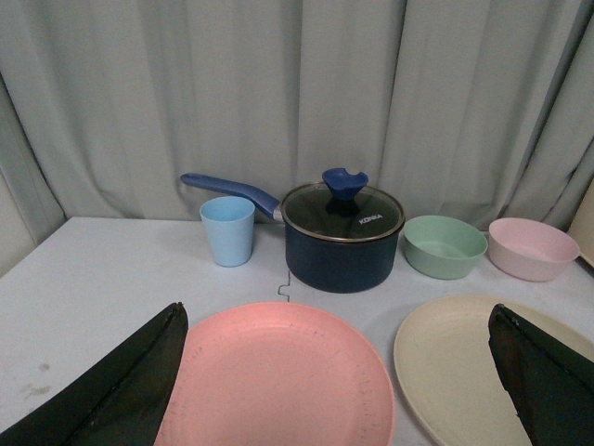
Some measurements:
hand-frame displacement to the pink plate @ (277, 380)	2.8 centimeters to the left, 25.5 centimeters down, 17.3 centimeters forward
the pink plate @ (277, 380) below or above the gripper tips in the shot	below
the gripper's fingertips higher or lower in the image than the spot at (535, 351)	higher
